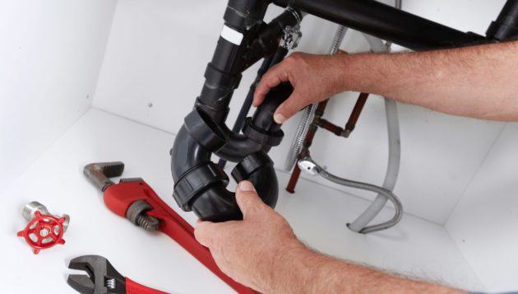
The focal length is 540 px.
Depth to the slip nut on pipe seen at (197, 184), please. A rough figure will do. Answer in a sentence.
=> That's 0.59 meters.
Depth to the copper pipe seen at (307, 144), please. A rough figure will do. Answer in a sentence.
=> That's 0.87 meters.
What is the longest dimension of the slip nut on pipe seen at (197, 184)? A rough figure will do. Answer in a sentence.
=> I'd guess 0.06 meters.
